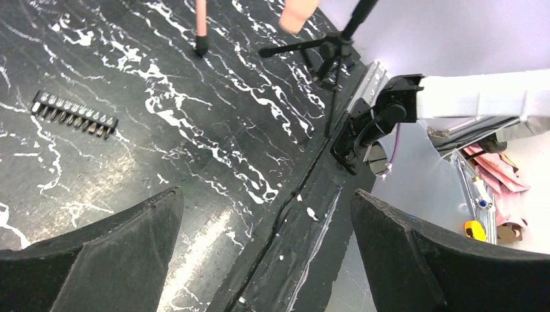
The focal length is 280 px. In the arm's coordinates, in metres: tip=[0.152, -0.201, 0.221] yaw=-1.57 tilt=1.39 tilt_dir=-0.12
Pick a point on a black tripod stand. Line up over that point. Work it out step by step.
Black tripod stand: pixel (334, 45)
Spot straight below the gripper: (162, 248)
Gap right in the image ~ 0.135 m
Gap up in the image ~ 0.245 m
Image right, in the arm's axes = (cos(yaw), sin(yaw)) = (cos(-1.57), sin(-1.57)) = (0.001, -1.000)
Image up, in the arm's axes = (-sin(yaw), cos(yaw)) = (1.000, 0.001)
Move = gap right * image right + gap up * image up = 0.135 * (0.001, -1.000) + 0.245 * (1.000, 0.001) = (0.245, -0.135) m
Goal = tip + move = (0.152, -0.201) + (0.245, -0.135) = (0.397, -0.336) m
Length of the move = sqrt(0.245**2 + (-0.135)**2) = 0.280 m
Lined up before the move (within 0.02 m)? 0.280 >= 0.02, so no
